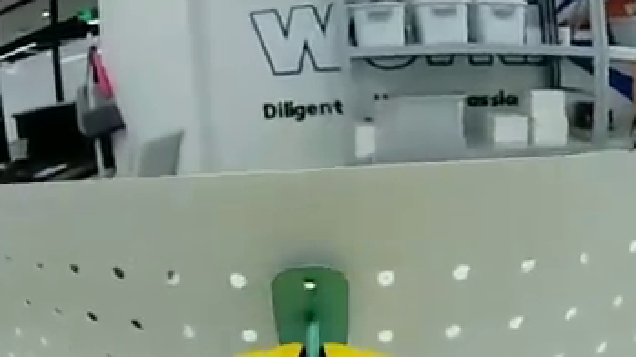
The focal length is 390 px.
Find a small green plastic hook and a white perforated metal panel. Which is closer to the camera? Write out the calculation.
Small green plastic hook: at (310, 308), depth ≈ 12.4 cm
White perforated metal panel: at (88, 317), depth ≈ 14.8 cm
Comparison: 12.4 < 14.8
Closer: small green plastic hook
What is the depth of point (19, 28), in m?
3.040
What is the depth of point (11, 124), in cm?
323.8
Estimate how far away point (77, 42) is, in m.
2.999
